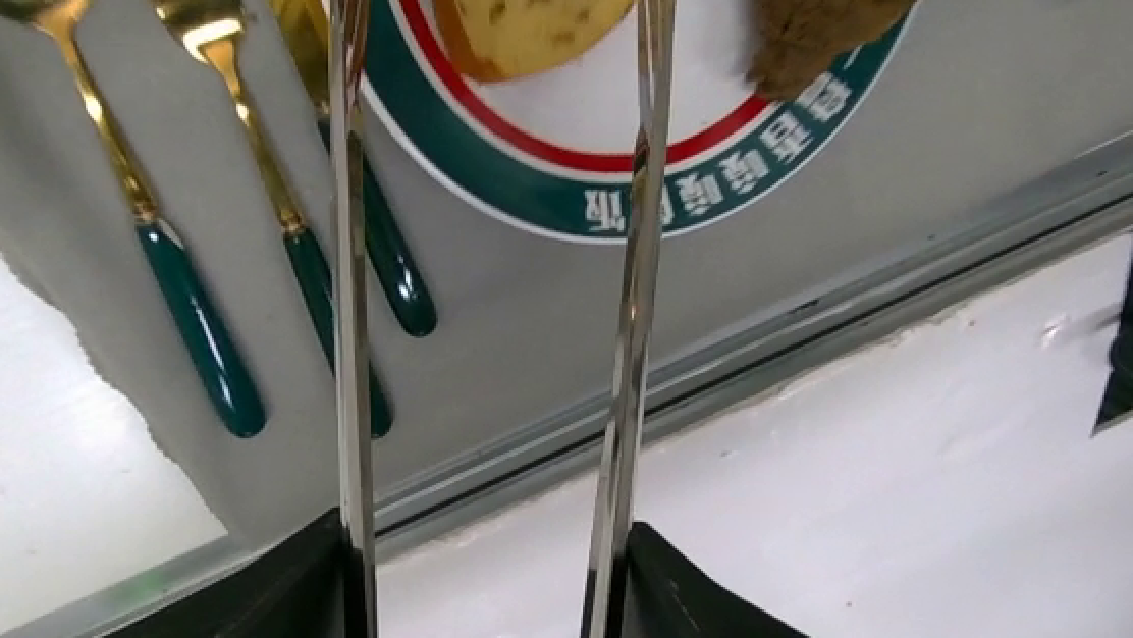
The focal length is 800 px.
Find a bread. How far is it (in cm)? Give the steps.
Location: (520, 9)
Edges: (435, 12), (624, 12)
Size in pixels = 624 - 435 = 189 px
True size ~ 5.6 cm
Distance = focal length * true size / size in pixels = 800 * 5.6 / 189 = 23.7 cm
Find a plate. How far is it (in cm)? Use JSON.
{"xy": [532, 151], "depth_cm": 26.3}
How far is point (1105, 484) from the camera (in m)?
0.48
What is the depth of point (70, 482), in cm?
29.3
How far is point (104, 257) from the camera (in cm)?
24.9
